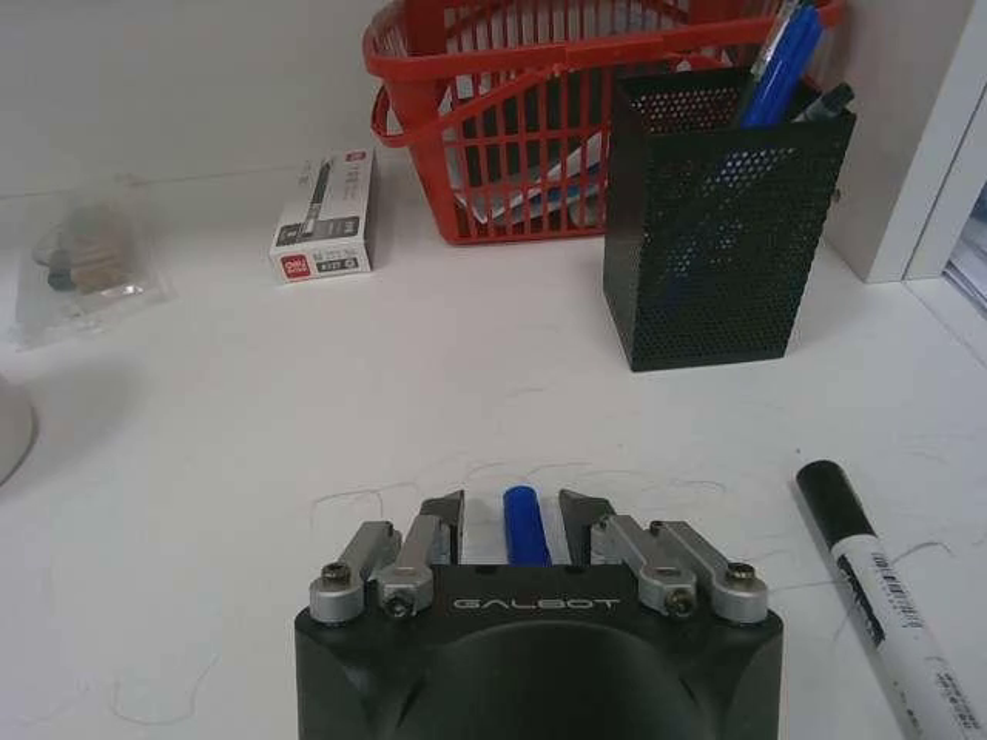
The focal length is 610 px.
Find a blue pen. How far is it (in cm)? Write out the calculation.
Pixel: (525, 523)
Opposite edges: (504, 529), (544, 524)
Span in pixels = √((544 − 504)² + (529 − 524)²) = 40 px
True span ≈ 1.4 cm
Depth = focal length × true span / span in pixels = 610 × 1.4 / 40 = 21.4 cm
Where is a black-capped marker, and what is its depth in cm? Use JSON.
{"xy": [879, 592], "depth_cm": 18.1}
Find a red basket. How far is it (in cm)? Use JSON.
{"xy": [509, 139], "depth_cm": 32.0}
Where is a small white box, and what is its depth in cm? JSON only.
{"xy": [326, 216], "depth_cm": 38.1}
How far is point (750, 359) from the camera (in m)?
0.277
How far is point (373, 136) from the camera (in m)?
0.493
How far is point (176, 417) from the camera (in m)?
0.288
